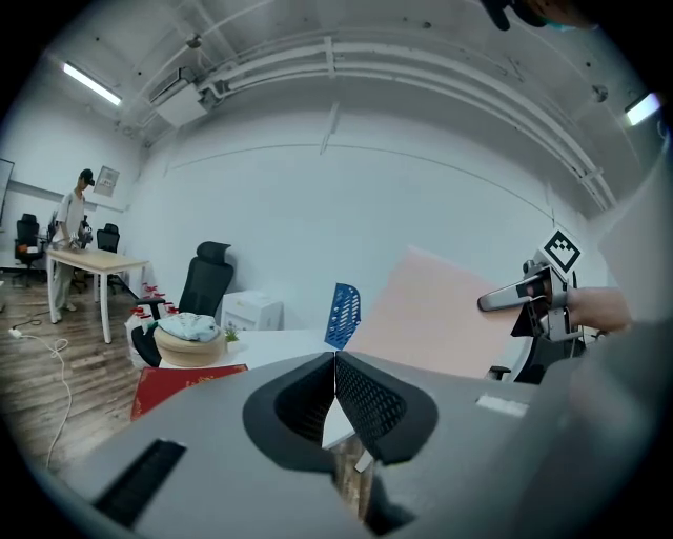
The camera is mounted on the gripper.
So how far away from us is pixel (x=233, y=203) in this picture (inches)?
49.0 in

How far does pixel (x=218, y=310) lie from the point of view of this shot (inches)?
41.0 in

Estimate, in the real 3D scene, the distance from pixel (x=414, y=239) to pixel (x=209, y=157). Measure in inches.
92.1 in

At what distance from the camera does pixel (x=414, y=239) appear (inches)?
41.2 in

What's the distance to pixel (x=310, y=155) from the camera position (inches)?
45.7 in

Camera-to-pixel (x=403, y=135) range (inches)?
42.1 in

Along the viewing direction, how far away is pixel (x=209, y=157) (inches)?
52.3 in

